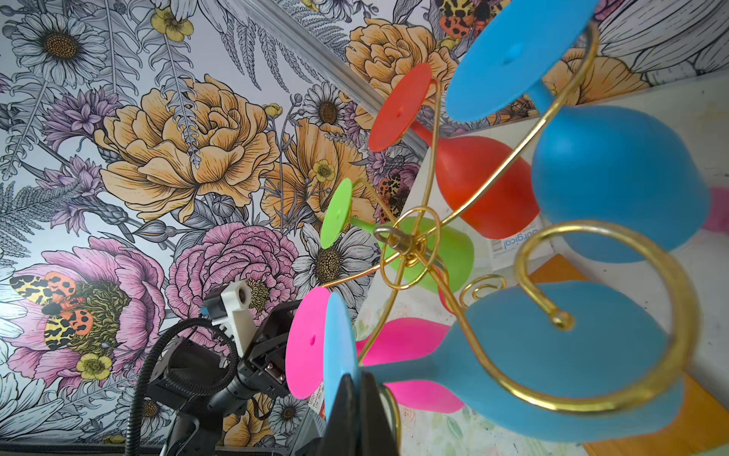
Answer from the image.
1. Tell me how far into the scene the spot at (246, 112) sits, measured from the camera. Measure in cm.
61.7 centimetres
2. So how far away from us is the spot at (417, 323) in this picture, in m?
0.263 metres
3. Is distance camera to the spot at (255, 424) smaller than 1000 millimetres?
yes
